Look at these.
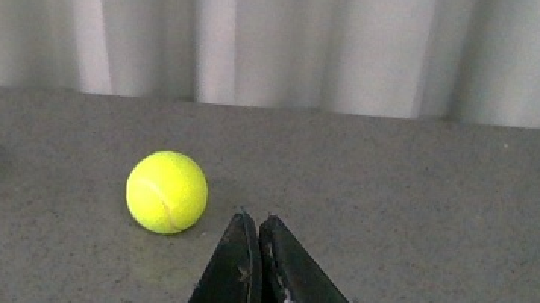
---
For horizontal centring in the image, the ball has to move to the right.
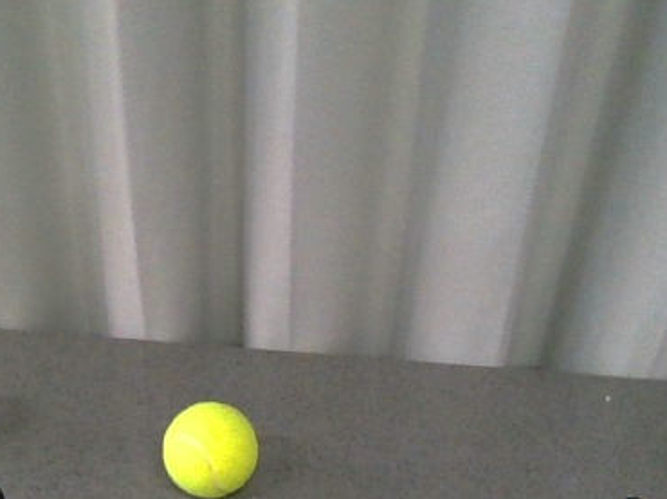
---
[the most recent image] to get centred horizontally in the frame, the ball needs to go right.
